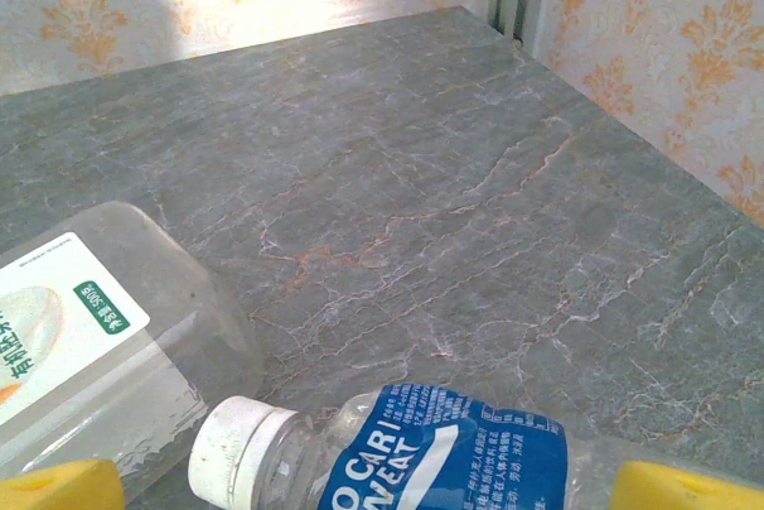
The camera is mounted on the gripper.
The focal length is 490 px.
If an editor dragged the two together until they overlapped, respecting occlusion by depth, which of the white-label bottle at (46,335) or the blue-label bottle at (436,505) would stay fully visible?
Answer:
the blue-label bottle
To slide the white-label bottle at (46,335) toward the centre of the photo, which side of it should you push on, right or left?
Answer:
left
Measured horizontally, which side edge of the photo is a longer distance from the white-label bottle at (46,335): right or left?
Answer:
right
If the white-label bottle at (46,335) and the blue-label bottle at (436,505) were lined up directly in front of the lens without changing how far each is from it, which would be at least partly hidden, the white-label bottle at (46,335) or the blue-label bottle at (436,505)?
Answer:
the white-label bottle
